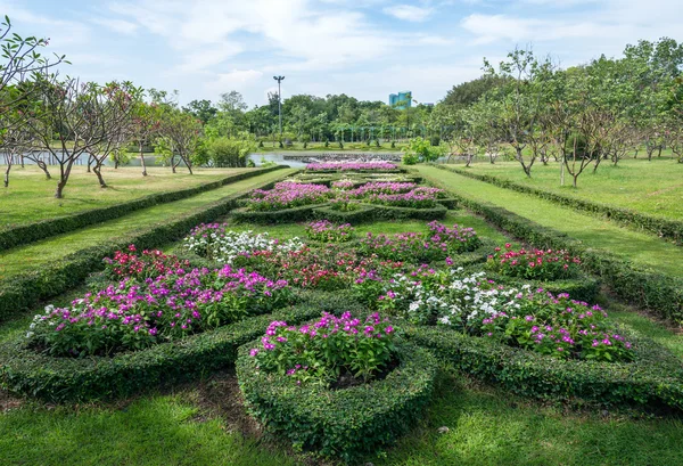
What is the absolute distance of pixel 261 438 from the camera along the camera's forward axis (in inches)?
123

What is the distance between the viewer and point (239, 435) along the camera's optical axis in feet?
10.3

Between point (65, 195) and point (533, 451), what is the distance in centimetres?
1567

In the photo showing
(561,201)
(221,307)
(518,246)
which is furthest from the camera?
(561,201)

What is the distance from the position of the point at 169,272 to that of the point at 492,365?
4.09 metres

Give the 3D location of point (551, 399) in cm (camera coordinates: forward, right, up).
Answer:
(344, 166, -131)

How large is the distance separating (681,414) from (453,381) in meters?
1.67

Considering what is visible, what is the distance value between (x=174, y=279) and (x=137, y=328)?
4.53 ft

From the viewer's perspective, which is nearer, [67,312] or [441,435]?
[441,435]

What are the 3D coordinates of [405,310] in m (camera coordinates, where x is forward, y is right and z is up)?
(4.76, 0.70, -0.84)

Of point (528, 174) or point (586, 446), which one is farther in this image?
point (528, 174)

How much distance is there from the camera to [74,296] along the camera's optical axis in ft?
18.5

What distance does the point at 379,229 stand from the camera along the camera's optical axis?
10.1m

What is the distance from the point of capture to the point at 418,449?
300 centimetres

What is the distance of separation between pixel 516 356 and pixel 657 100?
129 feet

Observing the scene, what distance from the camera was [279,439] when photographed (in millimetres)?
3098

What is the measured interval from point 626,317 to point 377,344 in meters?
3.41

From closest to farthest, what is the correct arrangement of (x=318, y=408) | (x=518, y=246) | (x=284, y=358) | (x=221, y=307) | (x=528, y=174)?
(x=318, y=408) → (x=284, y=358) → (x=221, y=307) → (x=518, y=246) → (x=528, y=174)

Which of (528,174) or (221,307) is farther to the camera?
(528,174)

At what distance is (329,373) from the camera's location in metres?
3.44

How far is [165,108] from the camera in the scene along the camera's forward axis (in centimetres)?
2550

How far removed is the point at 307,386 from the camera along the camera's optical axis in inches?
128

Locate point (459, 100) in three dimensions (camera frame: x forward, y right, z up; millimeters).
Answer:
(67312, 18194, 20391)
